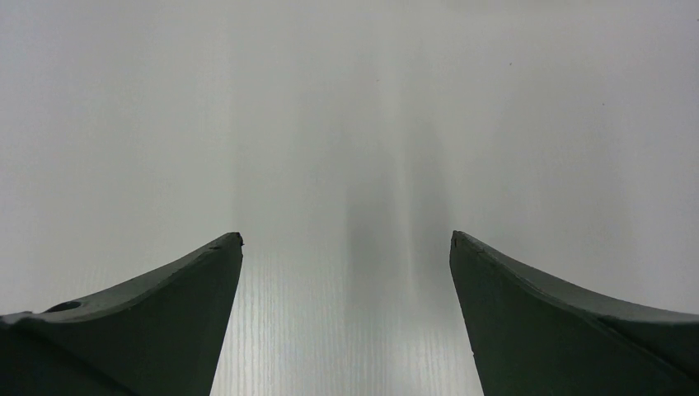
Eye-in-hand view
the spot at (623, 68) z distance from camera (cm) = 25.2
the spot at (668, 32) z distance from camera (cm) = 25.5
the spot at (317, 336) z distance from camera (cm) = 23.5
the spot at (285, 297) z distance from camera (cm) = 24.2
